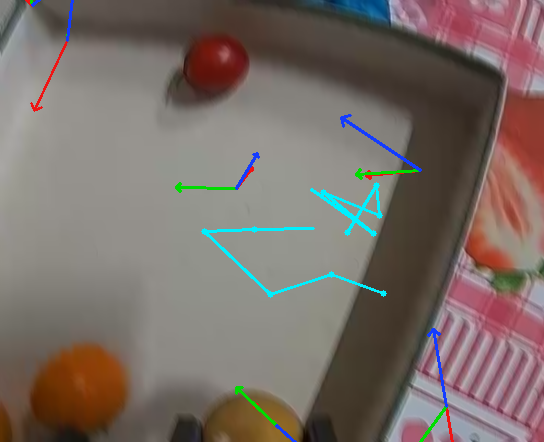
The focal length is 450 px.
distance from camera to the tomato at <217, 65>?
16 centimeters
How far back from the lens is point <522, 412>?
14 centimeters
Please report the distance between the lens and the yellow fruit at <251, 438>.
10 centimeters
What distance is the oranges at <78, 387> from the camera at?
14 centimeters
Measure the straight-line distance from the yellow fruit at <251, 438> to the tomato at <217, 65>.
13 centimeters
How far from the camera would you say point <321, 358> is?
16 centimeters
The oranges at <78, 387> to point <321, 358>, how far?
9 centimeters
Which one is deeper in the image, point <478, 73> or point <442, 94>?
point <442, 94>
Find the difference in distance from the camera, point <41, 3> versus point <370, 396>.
4 centimeters
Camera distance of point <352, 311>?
16 centimeters
